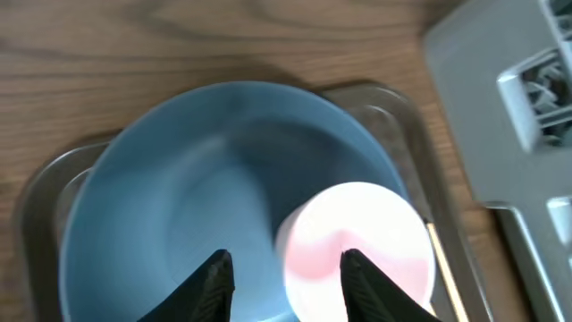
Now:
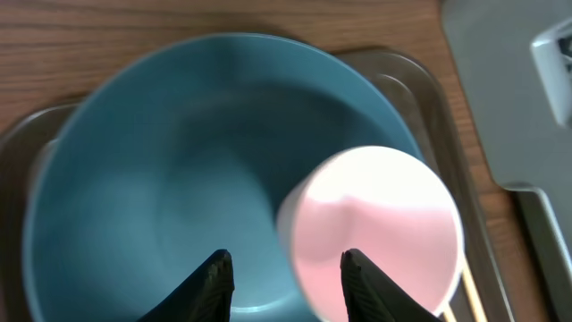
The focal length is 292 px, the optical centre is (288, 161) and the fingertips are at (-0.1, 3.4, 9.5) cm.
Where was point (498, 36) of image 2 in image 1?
[471, 70]
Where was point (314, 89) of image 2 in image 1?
[307, 126]
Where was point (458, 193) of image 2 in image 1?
[440, 211]
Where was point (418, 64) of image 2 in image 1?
[401, 96]
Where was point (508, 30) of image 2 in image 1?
[479, 66]
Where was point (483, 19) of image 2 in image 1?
[458, 54]
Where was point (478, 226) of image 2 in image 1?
[459, 241]
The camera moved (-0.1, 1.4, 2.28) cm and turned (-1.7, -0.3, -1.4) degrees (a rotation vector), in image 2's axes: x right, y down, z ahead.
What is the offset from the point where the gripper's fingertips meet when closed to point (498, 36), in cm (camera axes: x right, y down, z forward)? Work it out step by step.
Same point in image 1: (471, 70)
Lens distortion: small
Corrected for the turn = (471, 70) rotated by (1.7, 0.3, 1.4) degrees = (477, 65)
Parallax in y = 65 - 36 = 29 px
Pixels from centre = 65 - 161 = -96 px
Depth = (focal length * move down - pixels from centre * move ahead) / parallax = (292 * 1.4 - (-96) * 2.28) / 29 = (408.8 - (-218.88)) / 29 = 627.68 / 29 = 21.6 cm
Right of the camera: about 15.8 cm
Down from the camera: about -9.4 cm
Offset = (right, down, depth) - fingertips = (15.8, -9.4, 21.6) - (-0.1, 3.4, 9.5) = (15.9, -12.8, 12.1) cm
Would closing now pinch that exact spot? no
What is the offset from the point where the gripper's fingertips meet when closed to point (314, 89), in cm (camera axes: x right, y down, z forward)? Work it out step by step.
Same point in image 1: (307, 126)
Lens distortion: small
Corrected for the turn = (307, 126) rotated by (1.7, 0.3, 1.4) degrees = (310, 118)
Parallax in y = 118 - 89 = 29 px
Pixels from centre = 118 - 161 = -43 px
Depth = (focal length * move down - pixels from centre * move ahead) / parallax = (292 * 1.4 - (-43) * 2.28) / 29 = (408.8 - (-98.04)) / 29 = 506.84 / 29 = 17.5 cm
Right of the camera = (x - centre x) * depth / focal length = (314 - 288) * 17.5 / 292 = 1.6 cm
Down from the camera = (y - centre y) * depth / focal length = (89 - 161) * 17.5 / 292 = -4.3 cm
Offset = (right, down, depth) - fingertips = (1.6, -4.3, 17.5) - (-0.1, 3.4, 9.5) = (1.7, -7.7, 8.0) cm
Would closing now pinch that exact spot? no
